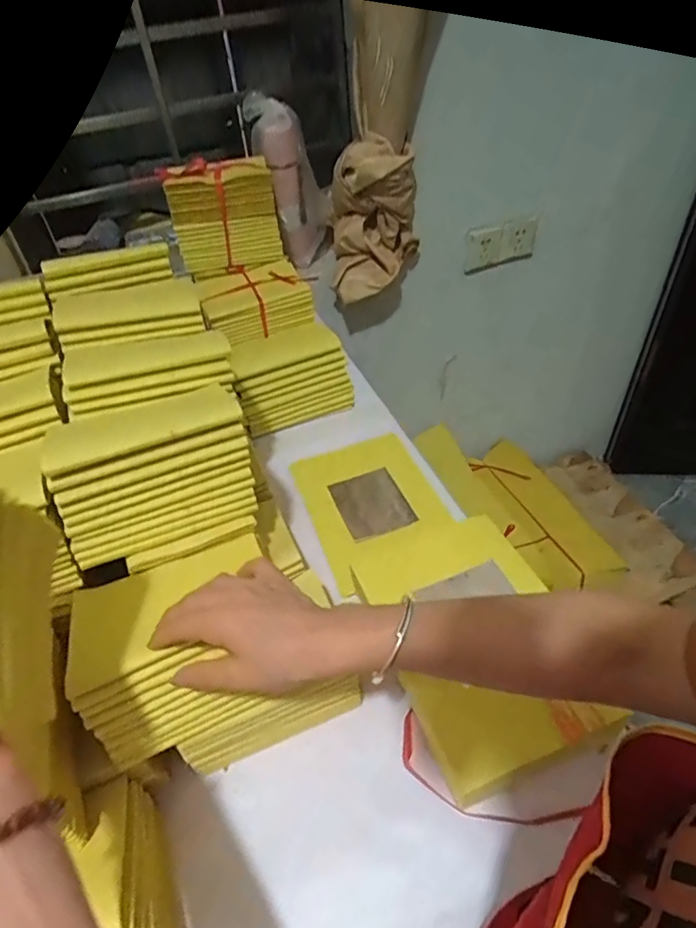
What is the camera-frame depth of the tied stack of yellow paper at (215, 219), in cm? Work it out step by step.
Edges: (197, 159), (223, 275)
Physical size across the line of sight ≈ 18.7 cm
Size in pixels = √((223 - 197)² + (275 - 159)²) = 119 px
Focal length ≈ 550 px
Distance = focal length × physical size / size in pixels = 550 × 18.7 / 119 = 86.4 cm
